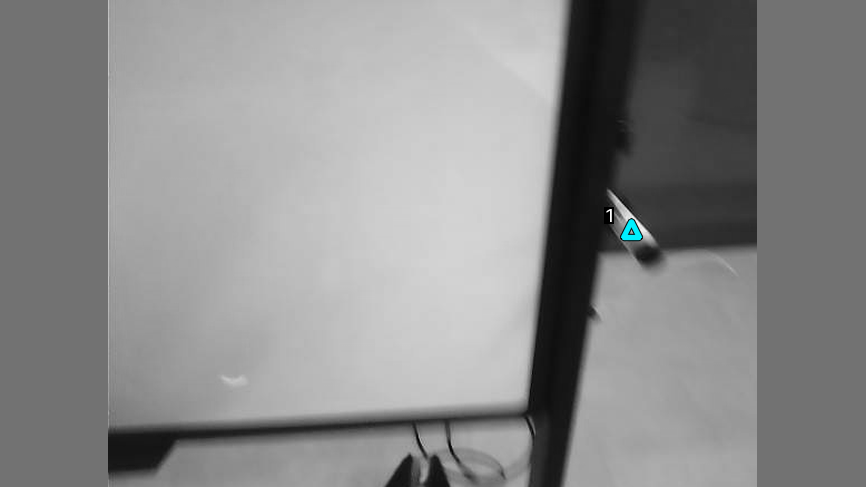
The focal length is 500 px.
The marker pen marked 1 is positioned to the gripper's right.
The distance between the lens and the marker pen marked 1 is thirty-one centimetres.
